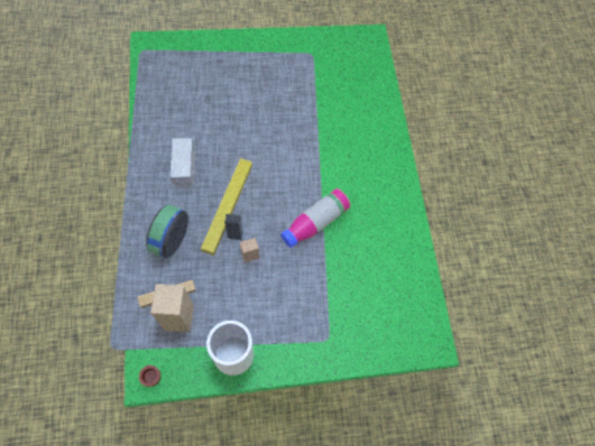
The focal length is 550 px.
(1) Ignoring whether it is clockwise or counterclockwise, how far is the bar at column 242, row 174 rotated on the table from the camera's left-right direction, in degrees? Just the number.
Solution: 72
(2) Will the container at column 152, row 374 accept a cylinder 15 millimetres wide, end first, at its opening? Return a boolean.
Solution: True
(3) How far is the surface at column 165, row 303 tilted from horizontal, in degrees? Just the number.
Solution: 0
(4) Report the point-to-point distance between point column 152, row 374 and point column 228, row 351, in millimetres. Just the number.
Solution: 121
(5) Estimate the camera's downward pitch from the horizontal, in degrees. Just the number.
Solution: 66
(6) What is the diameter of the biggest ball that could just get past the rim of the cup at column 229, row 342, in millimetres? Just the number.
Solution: 56
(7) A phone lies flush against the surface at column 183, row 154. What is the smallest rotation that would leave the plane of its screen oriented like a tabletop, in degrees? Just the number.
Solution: 1
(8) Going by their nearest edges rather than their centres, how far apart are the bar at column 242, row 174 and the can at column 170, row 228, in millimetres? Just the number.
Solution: 36
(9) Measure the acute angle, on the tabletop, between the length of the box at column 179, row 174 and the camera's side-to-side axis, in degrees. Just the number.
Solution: 88
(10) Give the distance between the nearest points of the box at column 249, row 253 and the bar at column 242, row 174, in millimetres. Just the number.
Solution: 41
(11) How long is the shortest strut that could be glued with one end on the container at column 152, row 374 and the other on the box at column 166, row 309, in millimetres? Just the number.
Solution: 58
